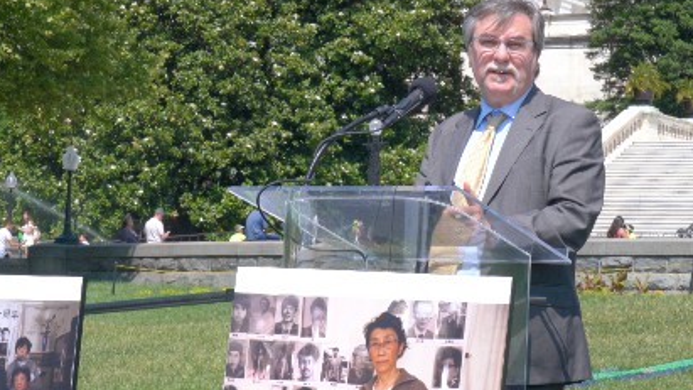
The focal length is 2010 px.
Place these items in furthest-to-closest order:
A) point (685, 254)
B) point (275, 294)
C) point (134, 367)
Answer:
1. point (685, 254)
2. point (134, 367)
3. point (275, 294)

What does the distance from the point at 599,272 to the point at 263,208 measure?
74.6 ft

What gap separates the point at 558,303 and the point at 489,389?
795mm

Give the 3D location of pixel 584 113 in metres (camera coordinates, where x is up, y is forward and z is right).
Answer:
(0.28, 7.06, 0.83)

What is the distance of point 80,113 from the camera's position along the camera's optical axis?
36.6m

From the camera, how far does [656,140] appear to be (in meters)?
51.6

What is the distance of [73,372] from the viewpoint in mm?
7121

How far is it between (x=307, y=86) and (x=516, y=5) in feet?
122

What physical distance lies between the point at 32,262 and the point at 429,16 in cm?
1497

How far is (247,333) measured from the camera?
21.7 ft

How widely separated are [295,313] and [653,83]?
165 ft

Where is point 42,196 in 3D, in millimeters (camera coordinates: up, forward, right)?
(-38, 46176, -6947)

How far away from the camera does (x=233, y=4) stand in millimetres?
44287

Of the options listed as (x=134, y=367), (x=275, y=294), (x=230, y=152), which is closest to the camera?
(x=275, y=294)

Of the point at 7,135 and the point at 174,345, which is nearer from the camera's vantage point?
the point at 174,345

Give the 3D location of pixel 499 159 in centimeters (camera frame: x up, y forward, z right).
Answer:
(13, 711, 54)

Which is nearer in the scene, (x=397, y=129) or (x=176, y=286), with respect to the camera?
(x=176, y=286)

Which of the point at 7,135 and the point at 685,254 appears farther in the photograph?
the point at 7,135

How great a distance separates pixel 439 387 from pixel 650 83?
50.7 m

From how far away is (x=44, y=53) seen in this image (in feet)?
107

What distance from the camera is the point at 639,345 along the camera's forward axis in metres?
19.1

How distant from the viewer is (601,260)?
3023cm

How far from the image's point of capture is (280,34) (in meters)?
44.5
